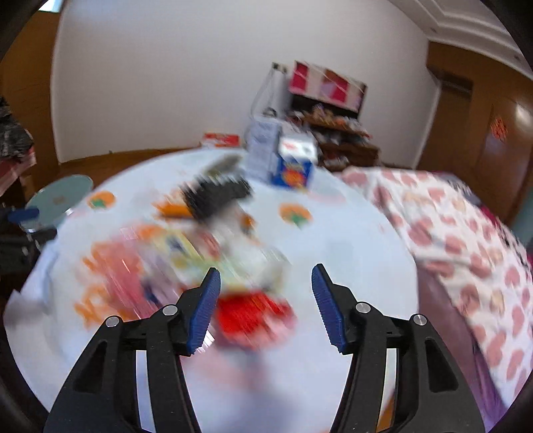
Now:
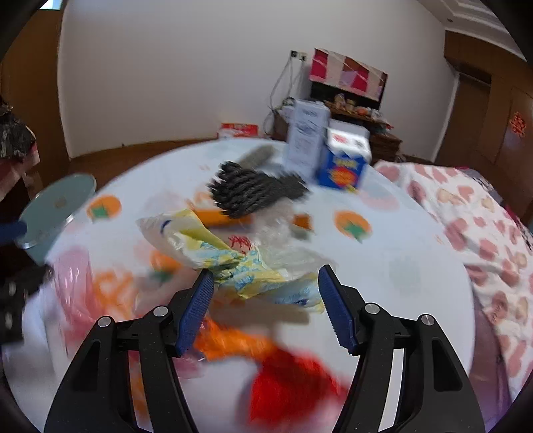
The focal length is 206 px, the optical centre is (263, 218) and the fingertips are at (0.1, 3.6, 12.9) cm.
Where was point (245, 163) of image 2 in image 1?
[213, 168]
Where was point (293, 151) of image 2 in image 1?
[252, 158]
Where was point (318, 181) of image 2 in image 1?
[272, 181]
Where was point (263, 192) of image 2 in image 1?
[219, 194]
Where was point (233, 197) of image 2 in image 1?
[198, 200]
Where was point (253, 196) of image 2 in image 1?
[212, 198]
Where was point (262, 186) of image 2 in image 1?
[218, 189]
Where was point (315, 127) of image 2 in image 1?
[269, 137]
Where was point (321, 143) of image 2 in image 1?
[274, 150]
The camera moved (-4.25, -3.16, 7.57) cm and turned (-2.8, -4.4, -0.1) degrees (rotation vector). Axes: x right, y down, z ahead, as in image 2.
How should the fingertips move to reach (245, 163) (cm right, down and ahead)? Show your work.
Same point in image 1: (213, 168)
Lens distortion: too large to triangulate
Depth by eye: about 34.9 cm
Right of the camera: about -3.1 cm
Down from the camera: about -9.5 cm
Offset = (right, down, depth) - fingertips = (-3.1, -9.5, 34.9) - (0.1, 3.6, 12.9) = (-3.2, -13.1, 22.0) cm
Between the fingers? no
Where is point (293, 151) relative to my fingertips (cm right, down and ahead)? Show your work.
Same point in image 1: (252, 158)
Lens distortion: too large to triangulate
Depth by eye: about 33.5 cm
Right of the camera: about 5.1 cm
Down from the camera: about -11.4 cm
Offset = (right, down, depth) - fingertips = (5.1, -11.4, 33.5) - (0.1, 3.6, 12.9) = (5.0, -15.0, 20.6) cm
Between the fingers? no
